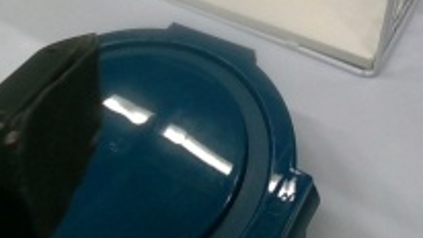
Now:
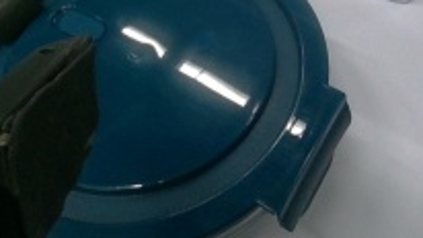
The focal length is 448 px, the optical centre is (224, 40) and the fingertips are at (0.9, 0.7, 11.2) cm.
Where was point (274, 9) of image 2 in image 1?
[244, 96]
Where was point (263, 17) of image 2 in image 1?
[236, 102]
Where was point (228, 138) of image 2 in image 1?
[204, 224]
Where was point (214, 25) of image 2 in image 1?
[189, 108]
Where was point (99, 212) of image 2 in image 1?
out of view
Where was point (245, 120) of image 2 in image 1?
[218, 206]
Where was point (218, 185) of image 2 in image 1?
out of view
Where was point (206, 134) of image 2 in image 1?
[183, 218]
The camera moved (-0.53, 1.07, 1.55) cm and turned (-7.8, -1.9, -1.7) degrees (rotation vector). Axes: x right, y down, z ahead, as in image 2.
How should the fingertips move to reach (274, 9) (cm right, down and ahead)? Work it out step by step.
In image 1: (244, 96)
Lens distortion: small
With the camera's turn undone = (244, 96) rotated by (7.8, 1.9, 1.7) degrees = (258, 36)
Shift in y = 36 - 9 = 27 px
Pixels from centre = 36 - 40 = -4 px
Depth = (focal length * move down - pixels from centre * move ahead) / shift = (448 * 1.07 - (-4) * 1.55) / 27 = (479.36 - (-6.2)) / 27 = 485.56 / 27 = 18.0 cm
Right of the camera = (x - centre x) * depth / focal length = (274 - 224) * 18.0 / 448 = 2.0 cm
Down from the camera = (y - centre y) * depth / focal length = (9 - 40) * 18.0 / 448 = -1.2 cm
Offset = (right, down, depth) - fingertips = (2.0, -1.2, 18.0) - (0.9, 0.7, 11.2) = (1.1, -1.9, 6.8) cm
Between the fingers? no
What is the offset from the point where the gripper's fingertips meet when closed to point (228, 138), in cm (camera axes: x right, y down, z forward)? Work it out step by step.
In image 1: (204, 224)
Lens distortion: small, but there's too little parallax to triangulate reliably
Depth by eye ≈ 14.9 cm
Right of the camera = (x - centre x) * depth / focal length = (228 - 224) * 14.9 / 448 = 0.1 cm
Down from the camera = (y - centre y) * depth / focal length = (138 - 40) * 14.9 / 448 = 3.3 cm
Offset = (right, down, depth) - fingertips = (0.1, 3.3, 14.9) - (0.9, 0.7, 11.2) = (-0.8, 2.6, 3.7) cm
Between the fingers? no
